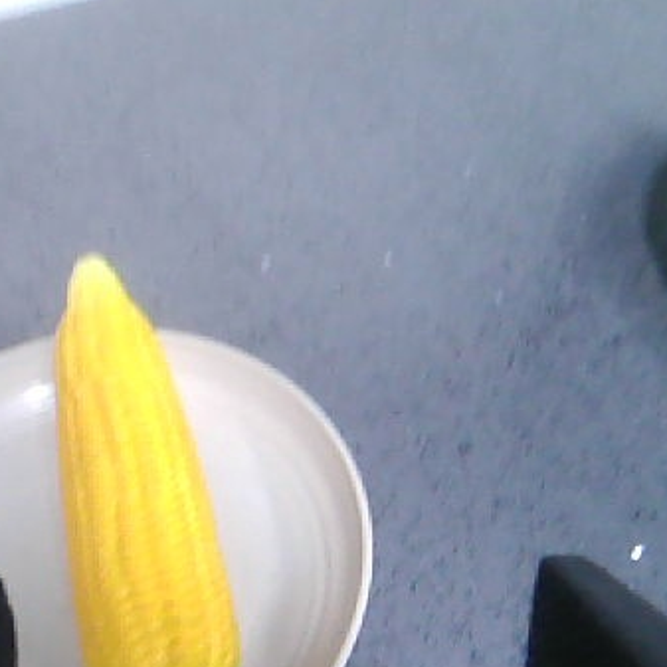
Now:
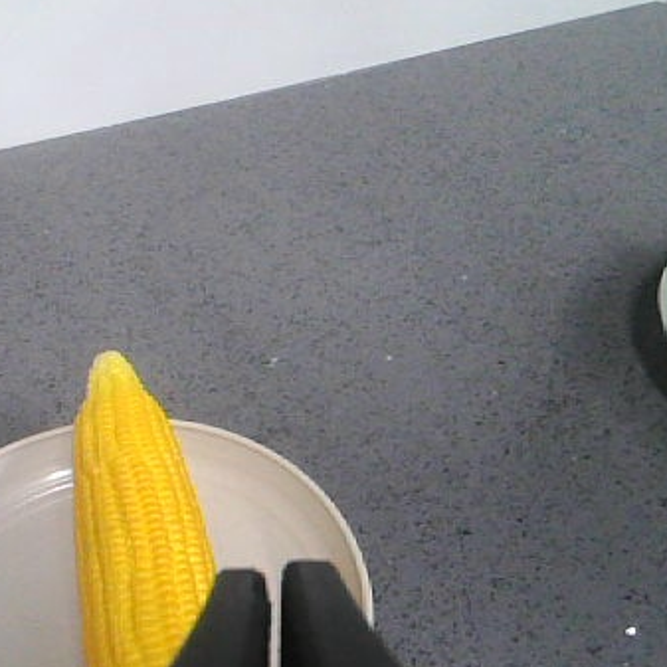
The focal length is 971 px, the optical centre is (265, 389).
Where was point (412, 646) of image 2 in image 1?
[411, 570]
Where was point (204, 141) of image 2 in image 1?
[187, 13]
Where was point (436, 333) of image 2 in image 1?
[438, 230]
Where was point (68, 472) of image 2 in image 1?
[50, 388]
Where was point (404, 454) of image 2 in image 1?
[403, 364]
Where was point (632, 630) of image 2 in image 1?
[638, 551]
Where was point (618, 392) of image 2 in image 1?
[630, 295]
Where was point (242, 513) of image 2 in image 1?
[233, 432]
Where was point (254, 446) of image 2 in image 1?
[245, 361]
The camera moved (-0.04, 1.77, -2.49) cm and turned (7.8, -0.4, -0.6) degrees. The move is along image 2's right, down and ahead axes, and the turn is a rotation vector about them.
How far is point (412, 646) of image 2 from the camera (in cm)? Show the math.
Same point in image 1: (411, 570)
Lens distortion: small
Corrected for the turn = (411, 570) rotated by (-7.8, 0.4, 0.6) degrees = (421, 713)
Shift in y = 713 - 646 = 67 px
Pixels from centre = 713 - 389 = 324 px
Depth = (focal length · move down - pixels from centre · move ahead) / shift = (971 · 1.77 - 324 · (-2.49)) / 67 = (1718.67 - (-806.76)) / 67 = 2525.43 / 67 = 37.7 cm
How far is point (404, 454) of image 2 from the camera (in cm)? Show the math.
Same point in image 1: (403, 364)
Lens distortion: small
Corrected for the turn = (403, 364) rotated by (-7.8, 0.4, 0.6) degrees = (410, 498)
Shift in y = 498 - 454 = 44 px
Pixels from centre = 498 - 389 = 109 px
Depth = (focal length · move down - pixels from centre · move ahead) / shift = (971 · 1.77 - 109 · (-2.49)) / 44 = (1718.67 - (-271.41)) / 44 = 1990.08 / 44 = 45.2 cm
